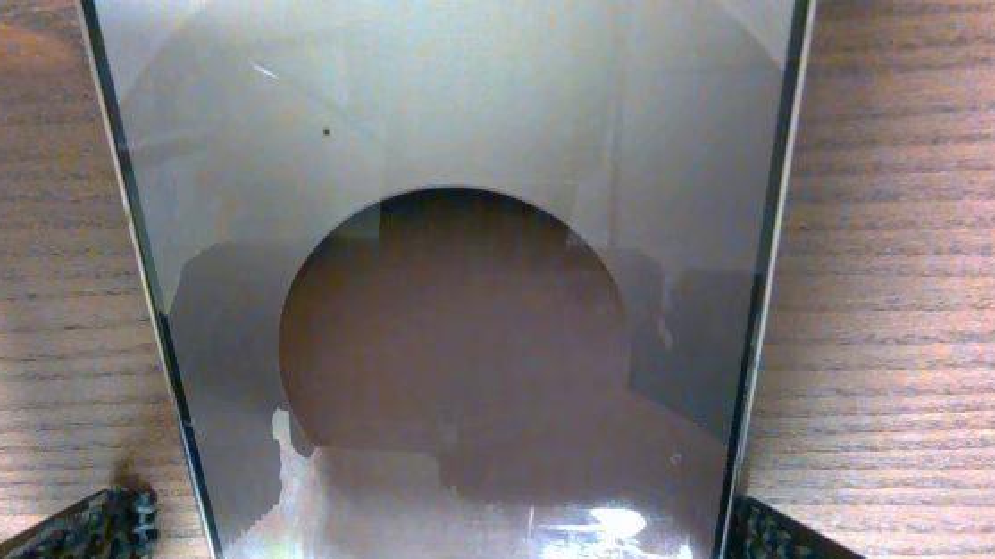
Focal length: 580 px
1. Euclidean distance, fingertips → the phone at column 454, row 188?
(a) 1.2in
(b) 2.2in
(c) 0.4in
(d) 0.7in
b
